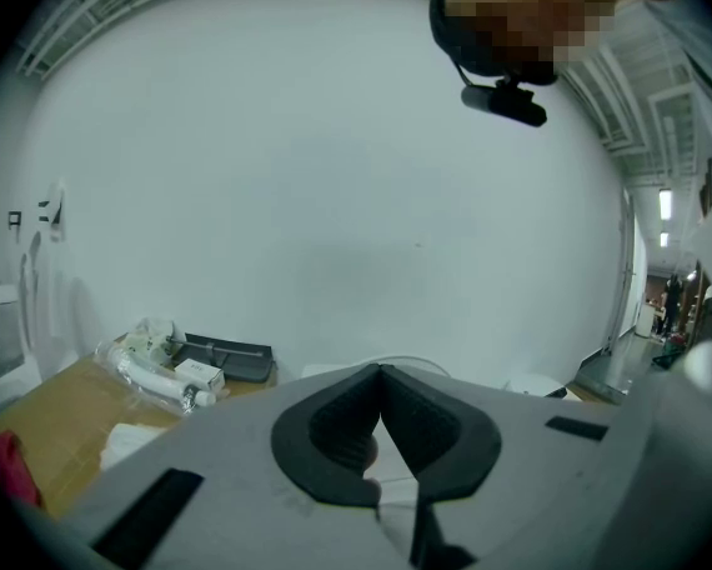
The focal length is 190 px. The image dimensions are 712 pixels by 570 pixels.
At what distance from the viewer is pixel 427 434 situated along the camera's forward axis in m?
0.067

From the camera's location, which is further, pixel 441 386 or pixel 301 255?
pixel 301 255

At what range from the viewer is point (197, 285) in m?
0.449

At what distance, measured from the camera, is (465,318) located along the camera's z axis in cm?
57.3

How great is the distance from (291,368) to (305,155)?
59.4 cm

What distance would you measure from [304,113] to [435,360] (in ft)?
2.831

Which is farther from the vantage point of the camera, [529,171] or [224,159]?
[529,171]

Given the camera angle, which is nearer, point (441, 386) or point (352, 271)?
point (441, 386)

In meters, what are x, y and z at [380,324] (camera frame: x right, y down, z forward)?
(0.069, 0.114, 0.536)

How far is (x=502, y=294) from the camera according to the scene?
581mm

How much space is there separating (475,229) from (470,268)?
0.128 meters

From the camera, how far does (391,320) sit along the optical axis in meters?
0.538

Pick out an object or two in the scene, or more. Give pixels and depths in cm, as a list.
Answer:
- bare white wall (320,181): 44.5 cm

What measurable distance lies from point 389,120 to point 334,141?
0.180 m

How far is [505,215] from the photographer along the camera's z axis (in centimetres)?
52.8

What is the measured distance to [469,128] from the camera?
458 mm

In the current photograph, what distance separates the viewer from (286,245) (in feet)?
1.523

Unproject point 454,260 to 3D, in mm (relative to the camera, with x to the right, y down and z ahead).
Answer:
(300, -74, 530)
